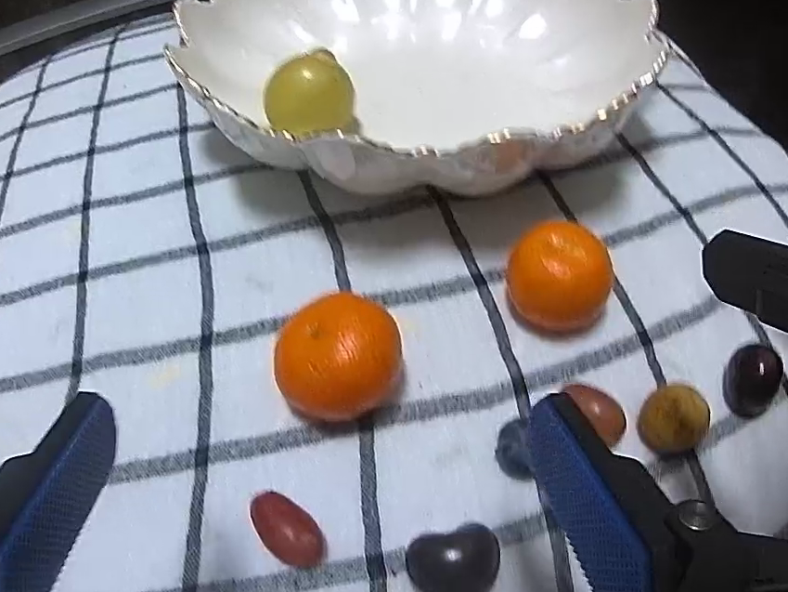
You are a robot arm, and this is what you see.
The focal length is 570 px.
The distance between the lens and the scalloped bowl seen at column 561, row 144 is 22.4 cm.
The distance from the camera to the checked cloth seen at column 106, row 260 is 27.3 cm.
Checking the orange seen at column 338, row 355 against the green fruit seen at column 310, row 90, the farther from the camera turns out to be the green fruit.
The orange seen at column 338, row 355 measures 4.7 cm across.
